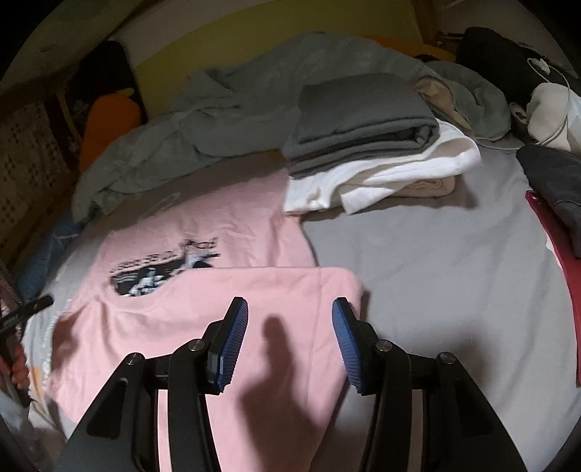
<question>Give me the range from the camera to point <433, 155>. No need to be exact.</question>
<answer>16 centimetres</answer>
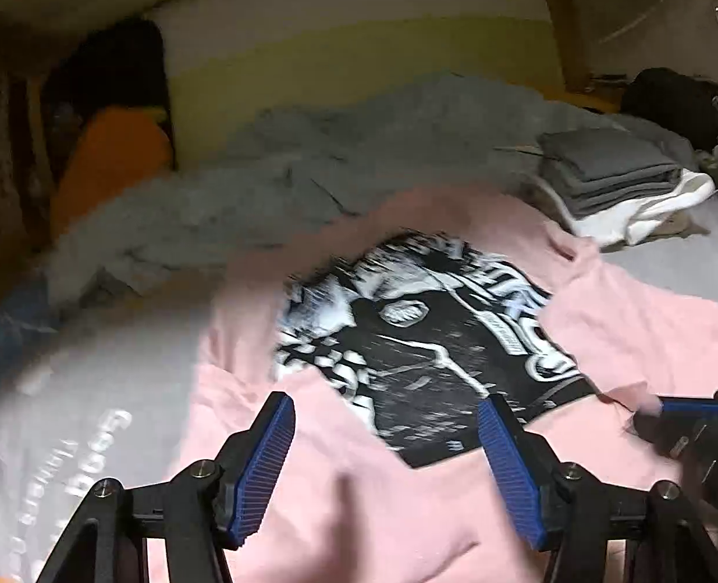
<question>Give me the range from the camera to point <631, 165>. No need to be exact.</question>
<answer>31 centimetres</answer>
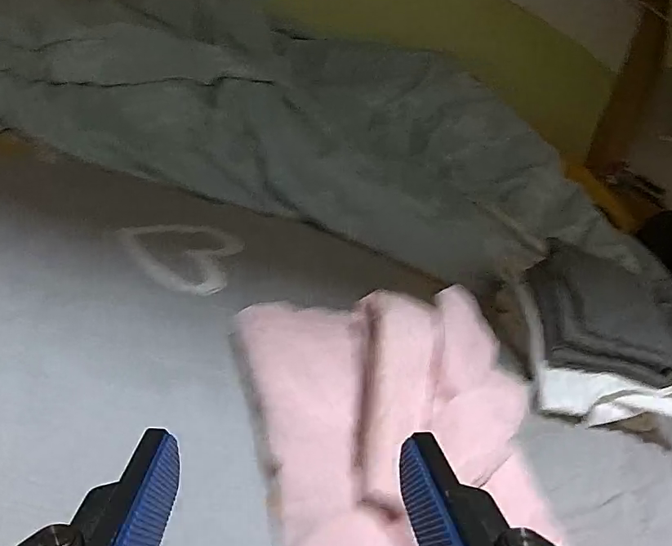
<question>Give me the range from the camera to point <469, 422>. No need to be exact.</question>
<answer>25 centimetres</answer>
